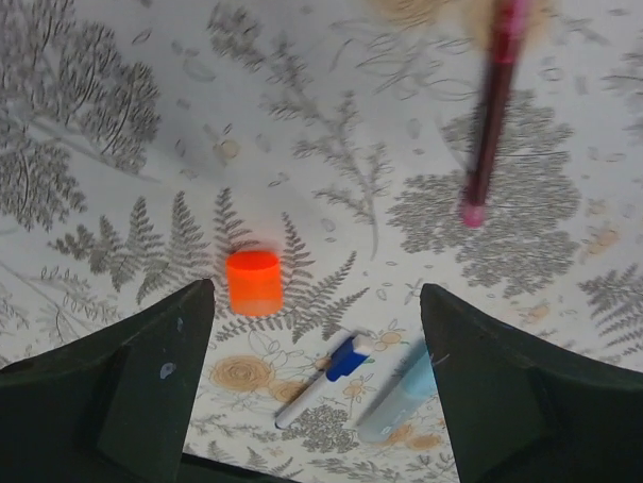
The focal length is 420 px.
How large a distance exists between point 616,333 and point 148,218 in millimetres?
305

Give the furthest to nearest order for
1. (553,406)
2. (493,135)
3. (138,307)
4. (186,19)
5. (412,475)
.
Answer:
(412,475), (138,307), (493,135), (186,19), (553,406)

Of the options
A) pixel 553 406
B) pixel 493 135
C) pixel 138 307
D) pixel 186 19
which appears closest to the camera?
pixel 553 406

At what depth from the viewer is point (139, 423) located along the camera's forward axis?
0.09 metres

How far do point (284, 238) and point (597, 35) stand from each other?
15.1 cm

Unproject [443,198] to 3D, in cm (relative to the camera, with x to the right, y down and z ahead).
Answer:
(5.8, -2.0, 19.7)

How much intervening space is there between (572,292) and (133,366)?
25.0cm

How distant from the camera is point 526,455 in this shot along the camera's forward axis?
0.242 ft

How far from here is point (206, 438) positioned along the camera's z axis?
317 millimetres

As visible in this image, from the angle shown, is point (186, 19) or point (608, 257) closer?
point (186, 19)

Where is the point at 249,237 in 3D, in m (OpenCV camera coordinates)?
(-0.035, -0.002, 0.200)

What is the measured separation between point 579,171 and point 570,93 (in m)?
0.04

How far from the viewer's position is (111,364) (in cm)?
7.8

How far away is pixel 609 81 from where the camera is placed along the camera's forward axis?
16.8 centimetres

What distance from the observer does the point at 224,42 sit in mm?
145

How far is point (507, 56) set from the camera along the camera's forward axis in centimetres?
15.2

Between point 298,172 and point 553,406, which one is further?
point 298,172

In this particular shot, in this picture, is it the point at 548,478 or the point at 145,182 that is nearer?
the point at 548,478

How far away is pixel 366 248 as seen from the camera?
0.693 feet

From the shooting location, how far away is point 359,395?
0.30m

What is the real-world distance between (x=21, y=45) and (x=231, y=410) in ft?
0.81

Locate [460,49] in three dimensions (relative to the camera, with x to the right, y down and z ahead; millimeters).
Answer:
(52, -71, 154)

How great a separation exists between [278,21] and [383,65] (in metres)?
0.04
